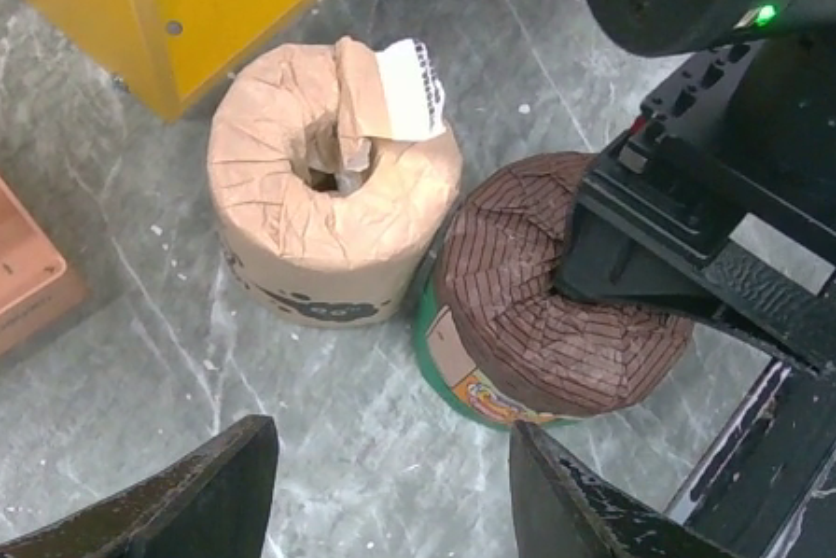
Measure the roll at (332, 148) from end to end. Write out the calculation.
Real size ≈ 13.7 cm
Edges: (323, 47), (350, 326)
Size in the image = √((350 - 323)² + (326 - 47)²) = 280 px
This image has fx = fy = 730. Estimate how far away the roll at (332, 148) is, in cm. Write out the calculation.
Distance from the camera = focal length · real size / size in the image = 730 · 13.7 / 280 = 35.7 cm
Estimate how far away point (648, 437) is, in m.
0.434
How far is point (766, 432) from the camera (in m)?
0.448
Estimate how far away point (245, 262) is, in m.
0.335
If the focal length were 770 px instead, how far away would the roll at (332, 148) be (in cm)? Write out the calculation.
Distance from the camera = focal length · real size / size in the image = 770 · 13.7 / 280 = 37.7 cm
